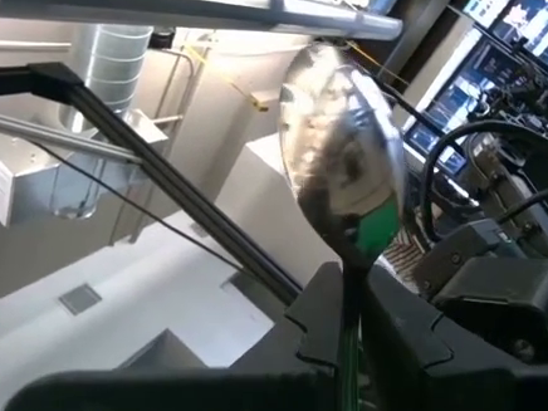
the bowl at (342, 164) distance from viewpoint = 9.3 cm
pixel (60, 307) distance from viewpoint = 409.0 cm
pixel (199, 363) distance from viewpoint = 436.7 cm
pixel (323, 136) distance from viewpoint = 9.5 cm
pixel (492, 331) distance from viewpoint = 15.9 cm
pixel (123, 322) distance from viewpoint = 426.3 cm
